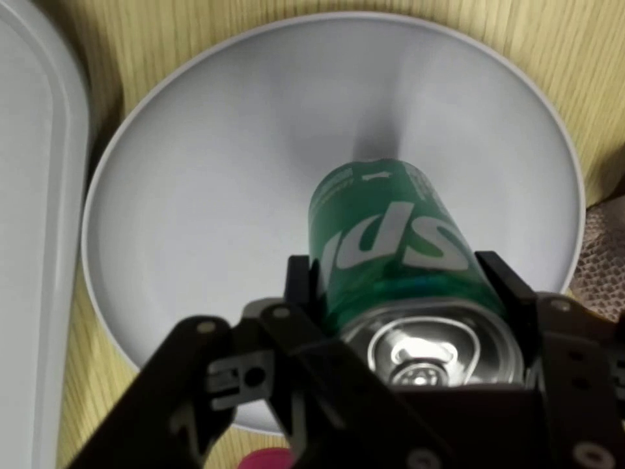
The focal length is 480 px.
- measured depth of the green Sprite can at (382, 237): 14.3 cm
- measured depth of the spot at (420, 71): 21.8 cm
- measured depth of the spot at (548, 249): 27.0 cm
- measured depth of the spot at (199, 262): 26.2 cm
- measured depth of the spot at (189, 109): 21.5 cm
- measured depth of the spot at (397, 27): 20.6 cm
